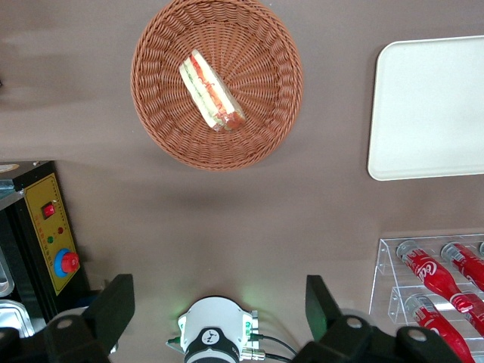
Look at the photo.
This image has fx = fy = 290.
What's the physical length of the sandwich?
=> 0.141 m
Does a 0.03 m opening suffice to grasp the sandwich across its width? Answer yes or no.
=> no
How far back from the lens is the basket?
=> 0.507 m
